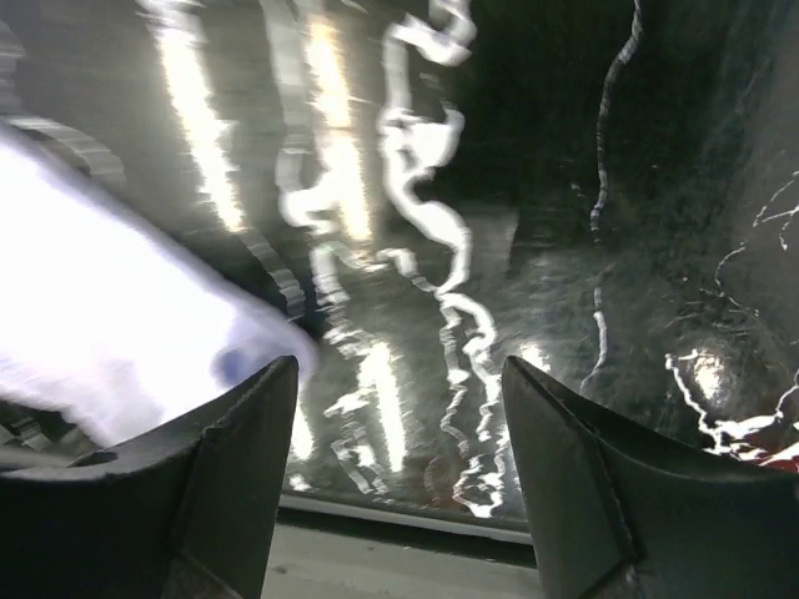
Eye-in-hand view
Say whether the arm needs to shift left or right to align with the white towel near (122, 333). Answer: Pretty sure it's left.
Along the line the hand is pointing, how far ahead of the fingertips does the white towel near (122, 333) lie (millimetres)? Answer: Close to 63 millimetres.
